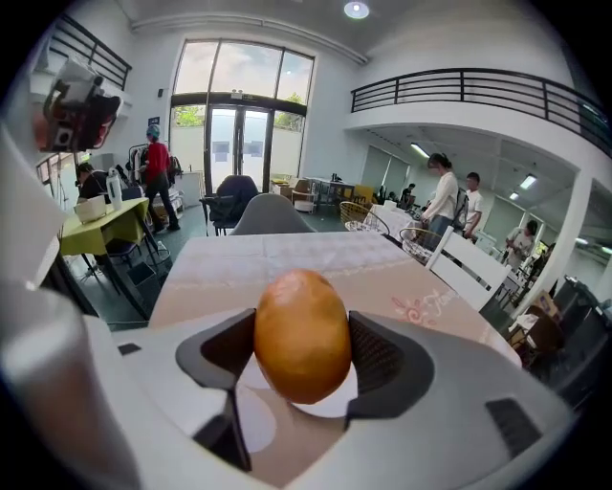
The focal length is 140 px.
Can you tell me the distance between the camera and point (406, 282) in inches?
12.49

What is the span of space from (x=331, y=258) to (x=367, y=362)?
308 millimetres

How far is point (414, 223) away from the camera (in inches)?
53.34

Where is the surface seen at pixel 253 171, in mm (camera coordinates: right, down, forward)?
(-1424, -1908, 3597)

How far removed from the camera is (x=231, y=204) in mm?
1279

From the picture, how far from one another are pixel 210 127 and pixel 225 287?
4.263 m

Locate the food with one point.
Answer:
[302,329]

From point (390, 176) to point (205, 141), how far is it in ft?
21.670

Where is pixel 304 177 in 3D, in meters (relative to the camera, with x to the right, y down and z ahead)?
(-0.040, -1.888, 4.045)

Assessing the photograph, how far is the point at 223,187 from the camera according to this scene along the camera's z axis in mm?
1342

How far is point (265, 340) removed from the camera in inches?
2.73

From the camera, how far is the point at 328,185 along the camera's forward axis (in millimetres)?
3006

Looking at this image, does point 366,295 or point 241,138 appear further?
point 241,138

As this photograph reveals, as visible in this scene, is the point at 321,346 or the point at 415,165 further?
the point at 415,165

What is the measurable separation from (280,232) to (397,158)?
22.232 feet

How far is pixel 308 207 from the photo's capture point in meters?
3.324

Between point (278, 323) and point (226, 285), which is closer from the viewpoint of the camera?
point (278, 323)

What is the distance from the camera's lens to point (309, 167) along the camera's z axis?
396.2 cm
